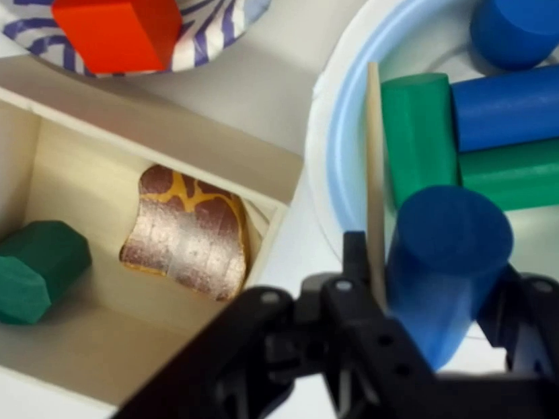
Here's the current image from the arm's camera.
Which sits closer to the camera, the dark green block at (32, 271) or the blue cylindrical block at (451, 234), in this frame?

the blue cylindrical block

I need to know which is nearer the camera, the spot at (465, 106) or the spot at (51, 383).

the spot at (465, 106)

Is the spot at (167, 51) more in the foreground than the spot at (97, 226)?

yes

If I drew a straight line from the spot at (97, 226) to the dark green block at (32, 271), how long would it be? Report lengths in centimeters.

around 4.3 centimetres

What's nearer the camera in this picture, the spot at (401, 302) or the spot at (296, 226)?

the spot at (401, 302)

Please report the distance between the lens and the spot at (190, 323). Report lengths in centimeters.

around 29.2 centimetres

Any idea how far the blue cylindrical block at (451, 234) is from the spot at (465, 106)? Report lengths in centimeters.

around 8.4 centimetres

